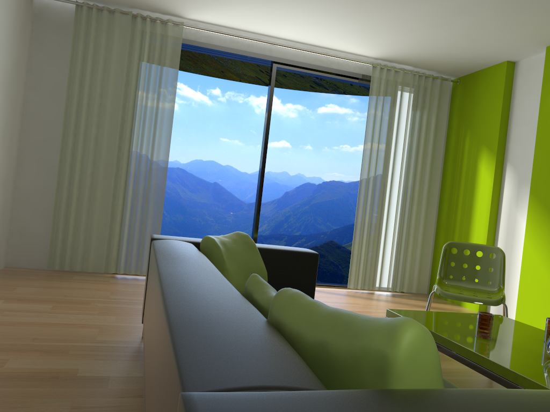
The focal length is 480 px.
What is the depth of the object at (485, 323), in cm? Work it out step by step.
Endpoints: (486, 312), (482, 338)
Actual size ≈ 13.3 cm
Apparent size = sqrt((486 - 482)^2 + (338 - 312)^2) = 26 px
Depth = focal length * actual size / apparent size = 480 * 13.3 / 26 = 245.5 cm
